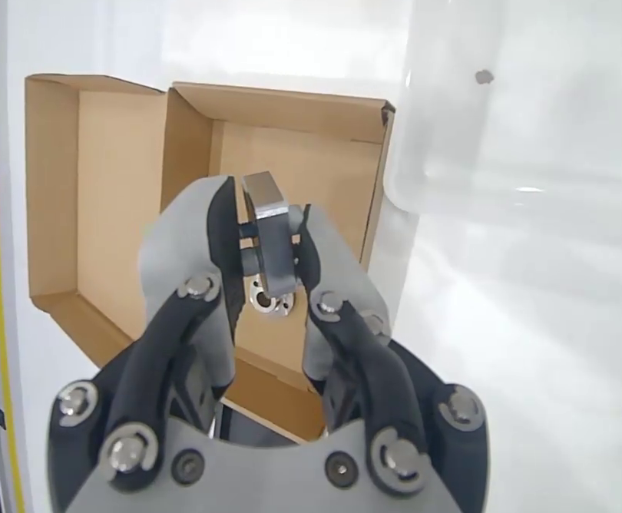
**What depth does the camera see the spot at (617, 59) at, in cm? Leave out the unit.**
27.1

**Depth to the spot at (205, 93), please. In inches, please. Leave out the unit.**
12.3

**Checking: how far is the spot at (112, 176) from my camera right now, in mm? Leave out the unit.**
401

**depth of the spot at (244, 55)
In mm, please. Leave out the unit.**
361

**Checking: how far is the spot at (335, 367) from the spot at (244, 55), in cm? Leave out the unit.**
36.5

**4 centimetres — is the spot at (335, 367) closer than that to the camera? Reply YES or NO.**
NO

